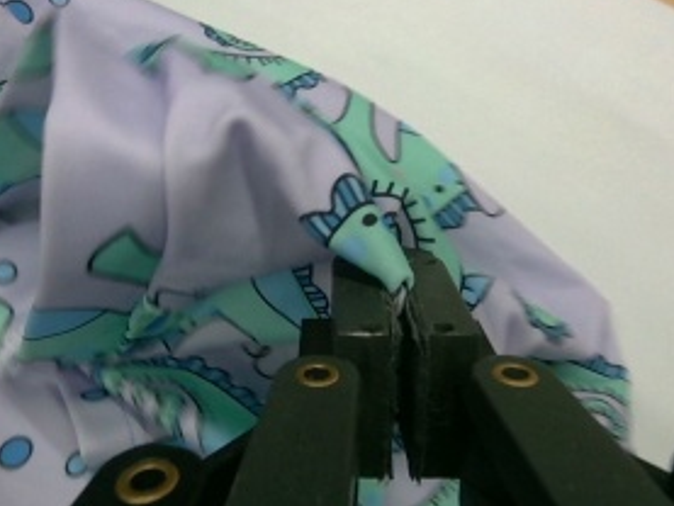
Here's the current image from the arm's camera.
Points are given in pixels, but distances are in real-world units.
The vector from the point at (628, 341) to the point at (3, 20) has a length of 210mm.
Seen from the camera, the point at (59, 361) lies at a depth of 131mm.
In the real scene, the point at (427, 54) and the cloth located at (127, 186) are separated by 177mm, point to point.
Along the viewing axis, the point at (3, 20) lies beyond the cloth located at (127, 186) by 38mm.
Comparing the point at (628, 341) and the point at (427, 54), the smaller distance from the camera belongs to the point at (628, 341).
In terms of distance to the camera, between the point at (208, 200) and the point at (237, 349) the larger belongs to the point at (237, 349).
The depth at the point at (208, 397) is 130mm.
